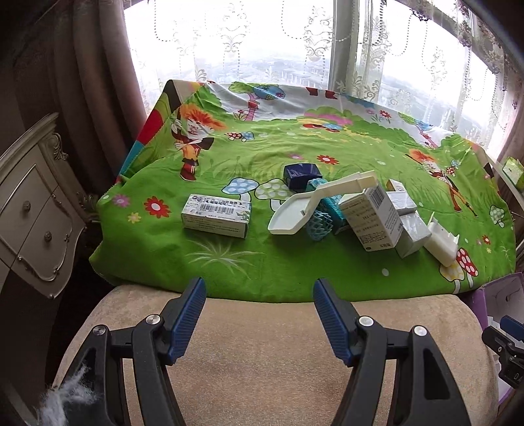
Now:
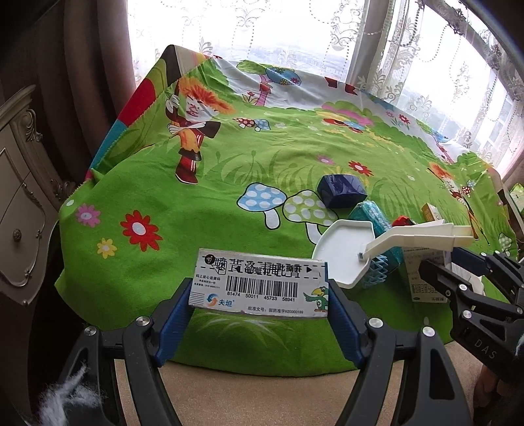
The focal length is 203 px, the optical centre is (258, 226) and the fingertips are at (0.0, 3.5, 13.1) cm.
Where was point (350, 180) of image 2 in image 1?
[306, 166]
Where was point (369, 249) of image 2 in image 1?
[307, 205]
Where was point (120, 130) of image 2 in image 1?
[139, 148]
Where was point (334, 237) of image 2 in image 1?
[290, 206]
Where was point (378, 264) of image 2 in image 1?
[318, 218]
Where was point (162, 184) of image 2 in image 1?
[170, 180]
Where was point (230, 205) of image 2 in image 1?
[216, 192]
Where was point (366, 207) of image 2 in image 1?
[315, 182]
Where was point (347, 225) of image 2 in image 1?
[300, 197]
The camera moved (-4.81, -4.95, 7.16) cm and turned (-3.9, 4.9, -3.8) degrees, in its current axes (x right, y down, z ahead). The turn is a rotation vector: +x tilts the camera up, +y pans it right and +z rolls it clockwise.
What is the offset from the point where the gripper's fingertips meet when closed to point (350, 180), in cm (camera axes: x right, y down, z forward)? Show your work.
Same point in image 1: (306, 166)
Lens distortion: too large to triangulate
Depth by eye ≈ 20.1 cm
Right of the camera ≈ 10.1 cm
Down from the camera ≈ -5.1 cm
From the fingertips = (right, down, depth) - fingertips = (10.1, -5.1, 20.1) - (0.0, 3.5, 13.1) = (10.1, -8.6, 7.0) cm
Between the fingers? no
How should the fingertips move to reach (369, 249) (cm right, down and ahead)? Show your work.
Same point in image 1: (307, 205)
Lens distortion: too large to triangulate
Depth by eye ≈ 13.3 cm
Right of the camera ≈ 8.2 cm
Down from the camera ≈ 1.6 cm
From the fingertips = (right, down, depth) - fingertips = (8.2, 1.6, 13.3) - (0.0, 3.5, 13.1) = (8.2, -1.9, 0.2) cm
Between the fingers? no
